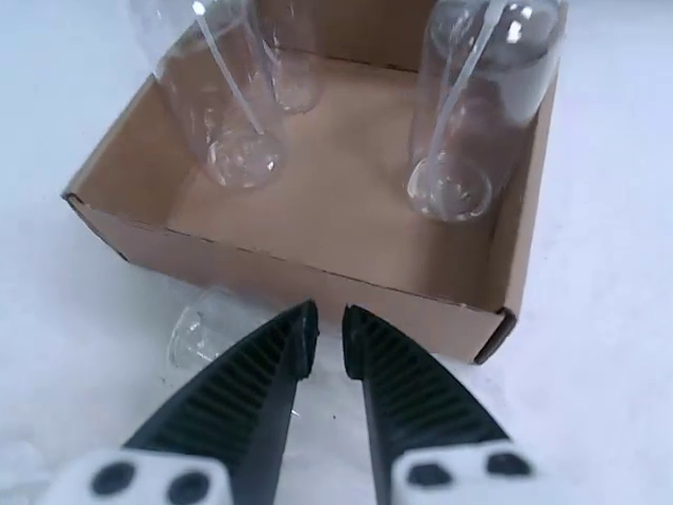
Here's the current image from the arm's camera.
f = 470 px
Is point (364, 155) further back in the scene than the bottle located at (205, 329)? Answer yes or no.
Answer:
Yes.
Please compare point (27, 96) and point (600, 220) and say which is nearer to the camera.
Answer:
Point (600, 220).
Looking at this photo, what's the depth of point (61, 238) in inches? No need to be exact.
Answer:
9 inches.
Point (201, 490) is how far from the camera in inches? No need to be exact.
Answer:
3 inches.
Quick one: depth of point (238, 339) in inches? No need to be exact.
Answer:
8 inches.
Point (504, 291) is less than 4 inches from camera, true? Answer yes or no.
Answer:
No.
